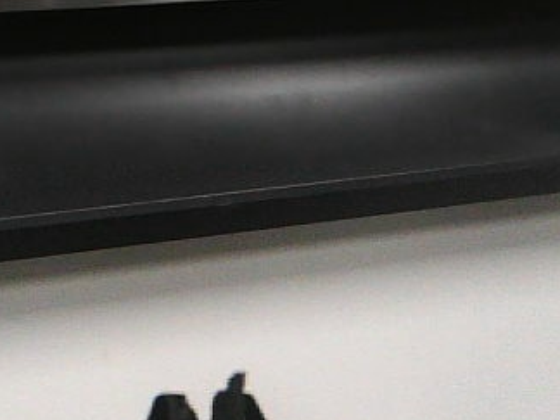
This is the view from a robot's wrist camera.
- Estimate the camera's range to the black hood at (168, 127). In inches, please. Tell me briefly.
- Maybe 17.5 inches.
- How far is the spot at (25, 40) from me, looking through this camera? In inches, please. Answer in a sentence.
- I'd estimate 16.6 inches.
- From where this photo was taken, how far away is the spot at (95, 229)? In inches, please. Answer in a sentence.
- It's 16.1 inches away.
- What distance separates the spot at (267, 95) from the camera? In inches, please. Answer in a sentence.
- It's 18.4 inches away.
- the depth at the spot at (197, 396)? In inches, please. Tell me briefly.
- Somewhere near 20.1 inches.
